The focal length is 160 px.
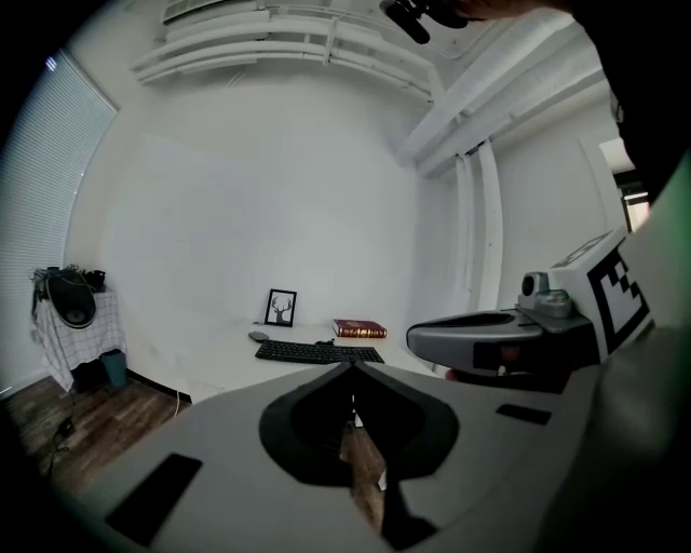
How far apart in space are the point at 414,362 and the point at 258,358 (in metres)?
0.559

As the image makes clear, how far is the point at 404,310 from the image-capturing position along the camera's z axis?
1071mm

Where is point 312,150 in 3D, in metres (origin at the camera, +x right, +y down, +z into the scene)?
(-0.231, -0.851, 0.921)

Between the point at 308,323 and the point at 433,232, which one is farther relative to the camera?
the point at 433,232

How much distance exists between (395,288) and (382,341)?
15.63 inches

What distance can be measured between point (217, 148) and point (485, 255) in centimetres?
177.9

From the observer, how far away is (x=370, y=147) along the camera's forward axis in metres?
1.004

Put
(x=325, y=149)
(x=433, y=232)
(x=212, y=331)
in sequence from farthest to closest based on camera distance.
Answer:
(x=433, y=232)
(x=325, y=149)
(x=212, y=331)

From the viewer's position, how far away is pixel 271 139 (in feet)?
2.824

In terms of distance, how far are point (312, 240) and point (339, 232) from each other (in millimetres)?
169

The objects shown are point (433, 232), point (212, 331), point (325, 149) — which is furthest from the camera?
point (433, 232)

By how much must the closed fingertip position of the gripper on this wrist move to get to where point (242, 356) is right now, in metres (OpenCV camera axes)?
(-0.341, 0.201, 0.327)

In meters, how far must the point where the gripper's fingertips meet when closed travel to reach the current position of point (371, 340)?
0.738

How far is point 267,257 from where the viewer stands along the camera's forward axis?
88.3cm

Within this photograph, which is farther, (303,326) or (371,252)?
(371,252)

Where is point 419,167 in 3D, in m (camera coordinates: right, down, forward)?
(0.563, -0.852, 1.068)

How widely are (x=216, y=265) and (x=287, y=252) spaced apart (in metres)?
0.447

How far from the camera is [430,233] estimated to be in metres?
1.109

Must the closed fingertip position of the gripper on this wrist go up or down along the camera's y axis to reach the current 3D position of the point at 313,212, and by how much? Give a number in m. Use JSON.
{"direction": "up", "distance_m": 0.446}

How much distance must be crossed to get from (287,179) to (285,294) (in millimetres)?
706

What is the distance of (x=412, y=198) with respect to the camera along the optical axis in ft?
3.533

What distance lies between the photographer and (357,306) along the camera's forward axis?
99.9cm

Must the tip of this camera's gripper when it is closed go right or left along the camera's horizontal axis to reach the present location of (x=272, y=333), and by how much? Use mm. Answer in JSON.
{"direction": "left", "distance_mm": 354}

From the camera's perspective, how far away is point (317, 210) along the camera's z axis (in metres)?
0.938

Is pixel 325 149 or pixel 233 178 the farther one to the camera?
pixel 325 149

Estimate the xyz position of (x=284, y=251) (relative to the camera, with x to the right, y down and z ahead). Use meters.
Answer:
(-0.362, -0.152, 0.903)

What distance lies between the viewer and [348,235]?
97.9cm
